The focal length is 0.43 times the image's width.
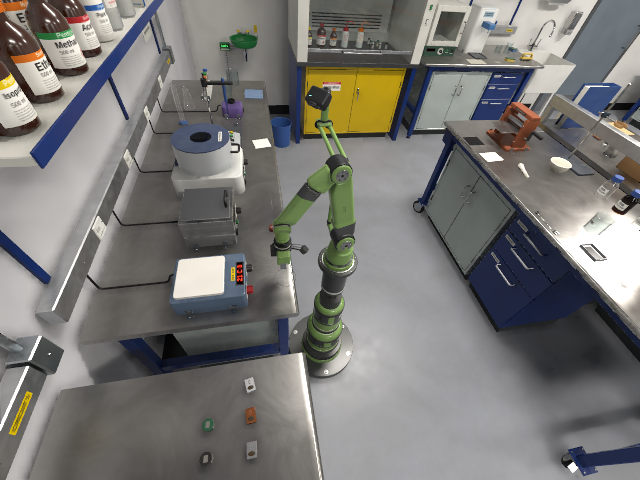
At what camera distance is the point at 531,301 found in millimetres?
1740

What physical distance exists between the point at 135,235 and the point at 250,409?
0.909 metres

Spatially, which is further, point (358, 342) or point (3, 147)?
point (358, 342)

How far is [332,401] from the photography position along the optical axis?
5.675ft

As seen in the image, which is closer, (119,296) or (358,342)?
(119,296)

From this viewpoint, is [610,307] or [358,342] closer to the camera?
[610,307]

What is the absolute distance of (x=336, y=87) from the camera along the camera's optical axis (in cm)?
318.2

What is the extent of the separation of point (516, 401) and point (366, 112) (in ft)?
10.101

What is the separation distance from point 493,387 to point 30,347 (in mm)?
2244

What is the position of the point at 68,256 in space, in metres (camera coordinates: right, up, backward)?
(-0.818, -0.054, -0.951)

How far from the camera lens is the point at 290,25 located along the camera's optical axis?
3108mm

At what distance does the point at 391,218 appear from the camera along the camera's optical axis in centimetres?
281.1

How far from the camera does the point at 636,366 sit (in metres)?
2.015

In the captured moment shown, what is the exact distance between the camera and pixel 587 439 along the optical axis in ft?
5.575

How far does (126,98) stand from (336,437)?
2.146 meters

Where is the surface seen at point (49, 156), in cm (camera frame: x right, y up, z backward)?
(-49.7, 15.3, -53.7)

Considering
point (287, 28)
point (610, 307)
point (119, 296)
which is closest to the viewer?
point (119, 296)

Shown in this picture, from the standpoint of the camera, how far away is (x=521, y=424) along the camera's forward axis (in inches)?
67.91

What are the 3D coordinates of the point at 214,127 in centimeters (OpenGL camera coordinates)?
(-53.3, 56.9, -147.7)

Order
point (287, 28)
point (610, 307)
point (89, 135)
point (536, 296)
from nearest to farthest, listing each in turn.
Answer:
point (89, 135) < point (610, 307) < point (536, 296) < point (287, 28)

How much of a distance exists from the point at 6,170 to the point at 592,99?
10.836ft

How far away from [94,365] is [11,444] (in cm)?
42.5

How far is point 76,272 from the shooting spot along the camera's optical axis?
943 millimetres
